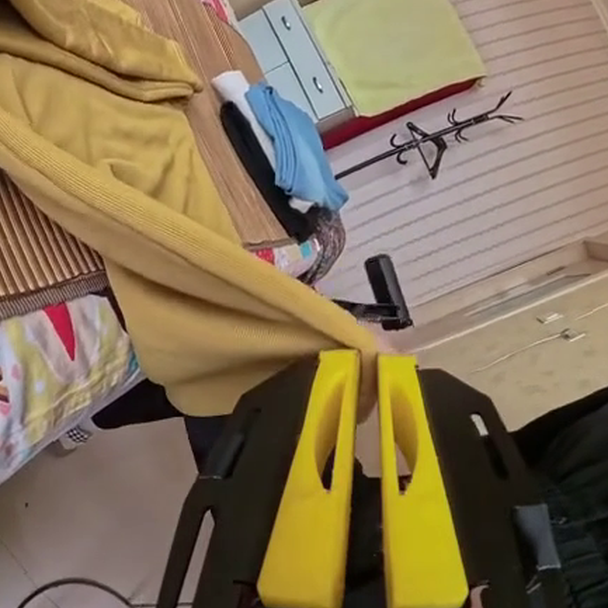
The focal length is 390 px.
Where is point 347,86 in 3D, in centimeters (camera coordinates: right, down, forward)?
(26.8, -163.9, 274.9)

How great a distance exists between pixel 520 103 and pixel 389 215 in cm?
149.3

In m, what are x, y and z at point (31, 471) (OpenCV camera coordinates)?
(-0.761, 0.411, 0.885)

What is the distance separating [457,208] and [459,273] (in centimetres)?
55.6

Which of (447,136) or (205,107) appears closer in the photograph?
(205,107)

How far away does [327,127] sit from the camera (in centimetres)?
283.3

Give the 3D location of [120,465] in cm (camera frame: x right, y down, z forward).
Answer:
(-59.5, 47.8, 111.4)

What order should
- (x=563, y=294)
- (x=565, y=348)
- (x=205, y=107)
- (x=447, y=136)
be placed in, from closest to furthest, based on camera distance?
(x=205, y=107), (x=565, y=348), (x=563, y=294), (x=447, y=136)

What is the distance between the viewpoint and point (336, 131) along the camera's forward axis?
9.682 ft

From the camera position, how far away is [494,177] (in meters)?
2.958

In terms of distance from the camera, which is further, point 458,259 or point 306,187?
point 458,259

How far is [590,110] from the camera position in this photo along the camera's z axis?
265.0cm

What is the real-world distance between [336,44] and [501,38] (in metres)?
1.411

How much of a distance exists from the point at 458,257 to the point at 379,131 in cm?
124.4

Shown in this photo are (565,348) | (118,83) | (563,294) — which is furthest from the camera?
(563,294)

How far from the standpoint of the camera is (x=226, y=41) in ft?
4.317

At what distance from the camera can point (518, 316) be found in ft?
6.826

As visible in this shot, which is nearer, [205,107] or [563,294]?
[205,107]

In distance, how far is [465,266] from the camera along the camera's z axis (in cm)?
319.1

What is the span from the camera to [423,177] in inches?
121.44

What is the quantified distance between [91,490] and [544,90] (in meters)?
3.905

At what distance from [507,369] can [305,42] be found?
102.79 inches

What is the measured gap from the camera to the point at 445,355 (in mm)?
2094
